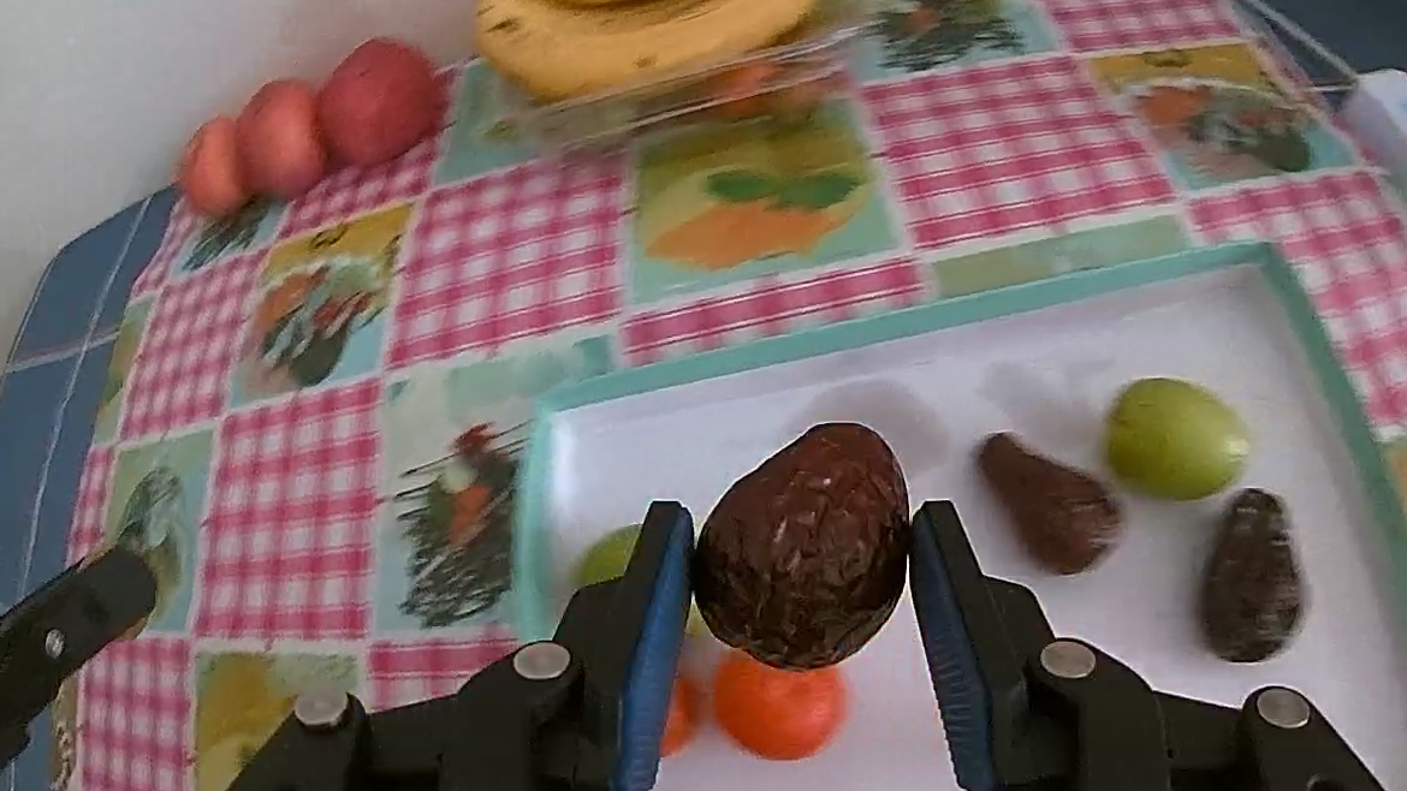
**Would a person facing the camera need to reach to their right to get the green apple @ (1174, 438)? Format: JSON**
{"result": "no"}

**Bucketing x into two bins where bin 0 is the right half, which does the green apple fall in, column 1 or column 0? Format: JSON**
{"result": "column 0"}

